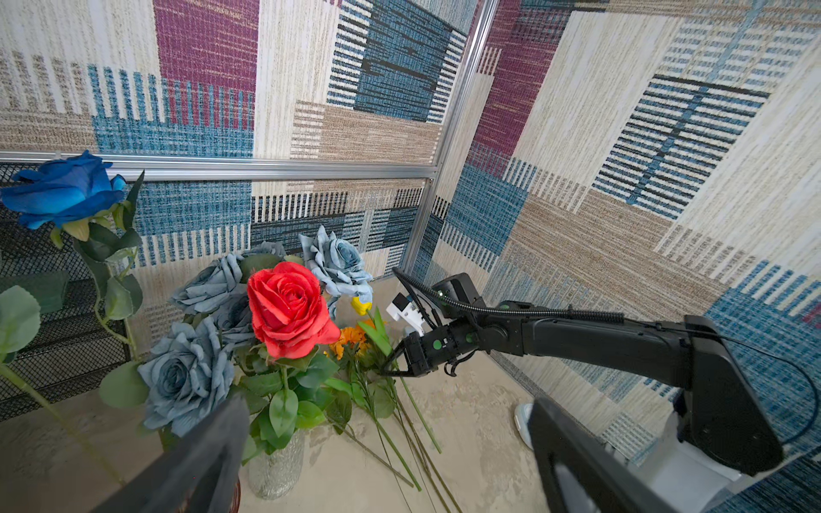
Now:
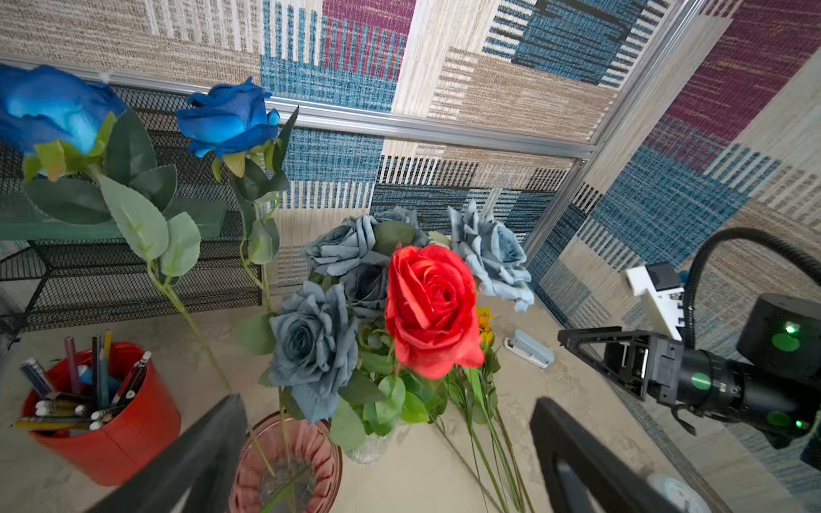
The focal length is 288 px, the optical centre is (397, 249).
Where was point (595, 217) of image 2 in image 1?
[449, 221]
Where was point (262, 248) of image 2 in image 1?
[120, 303]
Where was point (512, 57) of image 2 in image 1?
[353, 105]
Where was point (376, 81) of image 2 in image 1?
[232, 132]
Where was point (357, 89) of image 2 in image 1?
[213, 140]
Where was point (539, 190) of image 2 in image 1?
[405, 206]
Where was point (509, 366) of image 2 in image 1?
hidden
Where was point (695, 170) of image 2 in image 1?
[497, 178]
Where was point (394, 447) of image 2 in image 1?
[307, 469]
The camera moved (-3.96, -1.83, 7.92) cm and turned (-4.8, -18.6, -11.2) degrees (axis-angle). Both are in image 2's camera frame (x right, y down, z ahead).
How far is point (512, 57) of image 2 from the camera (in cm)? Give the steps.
Match in image 1: (353, 105)
Lens distortion: small, but non-square pixels can throw off triangulation
Depth by eye ~ 53.0 cm
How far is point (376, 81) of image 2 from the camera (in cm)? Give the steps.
Match in image 1: (232, 132)
Lens distortion: small, but non-square pixels can throw off triangulation
Depth by eye ~ 47.8 cm
